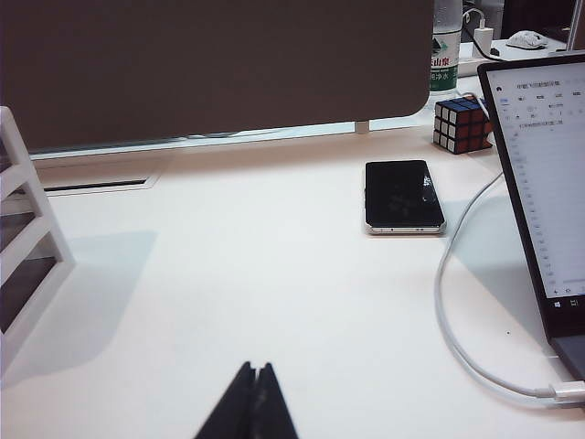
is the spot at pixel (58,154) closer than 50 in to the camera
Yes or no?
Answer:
yes
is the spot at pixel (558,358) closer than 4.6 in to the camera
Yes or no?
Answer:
no
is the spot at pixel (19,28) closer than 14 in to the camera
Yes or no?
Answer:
no
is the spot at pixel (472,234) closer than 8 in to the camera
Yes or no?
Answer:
no
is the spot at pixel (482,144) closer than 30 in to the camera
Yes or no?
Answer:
yes
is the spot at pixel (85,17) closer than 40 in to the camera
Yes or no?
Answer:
yes
